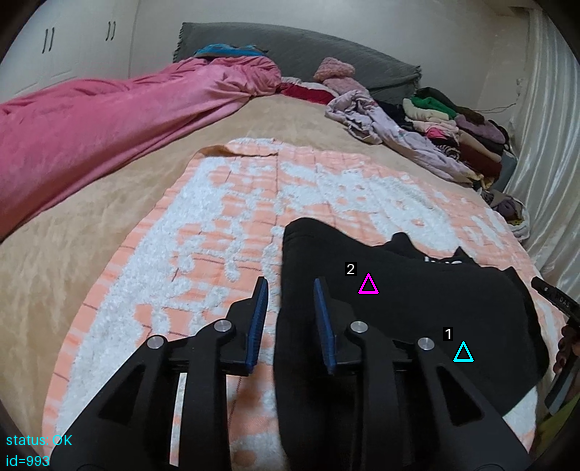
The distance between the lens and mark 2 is 0.177 m.
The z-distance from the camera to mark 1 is 0.138 m.
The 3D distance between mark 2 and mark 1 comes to 0.124 m.
